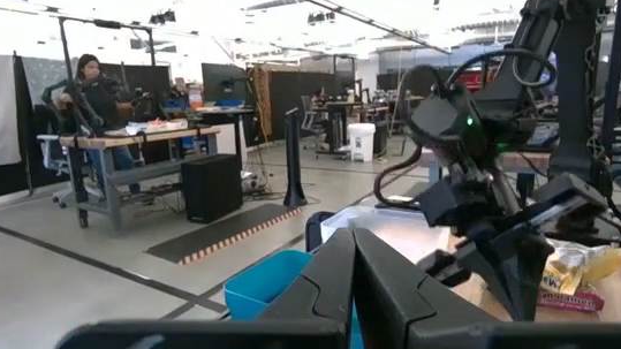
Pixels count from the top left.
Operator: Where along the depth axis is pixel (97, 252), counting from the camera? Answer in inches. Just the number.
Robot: 118.5
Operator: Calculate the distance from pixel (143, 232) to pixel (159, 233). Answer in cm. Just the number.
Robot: 17.5
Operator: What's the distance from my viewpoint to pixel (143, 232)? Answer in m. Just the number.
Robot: 3.461
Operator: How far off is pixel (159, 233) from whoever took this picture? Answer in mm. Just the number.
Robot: 3412
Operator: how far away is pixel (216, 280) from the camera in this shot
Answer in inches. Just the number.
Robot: 97.4
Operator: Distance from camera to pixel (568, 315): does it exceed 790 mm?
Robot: No
